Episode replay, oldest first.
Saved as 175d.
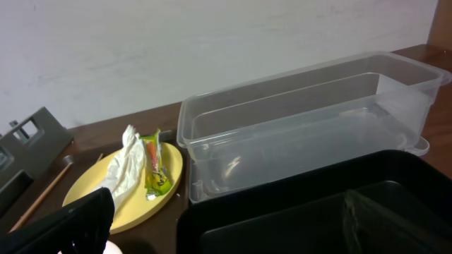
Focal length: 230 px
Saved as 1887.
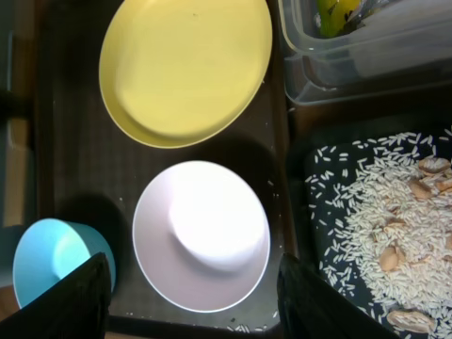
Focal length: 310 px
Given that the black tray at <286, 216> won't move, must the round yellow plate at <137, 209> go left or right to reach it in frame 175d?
Right
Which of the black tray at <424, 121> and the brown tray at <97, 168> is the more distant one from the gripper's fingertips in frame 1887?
The brown tray
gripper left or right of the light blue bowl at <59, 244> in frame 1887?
Right
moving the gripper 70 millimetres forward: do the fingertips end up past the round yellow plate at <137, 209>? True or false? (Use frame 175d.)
False
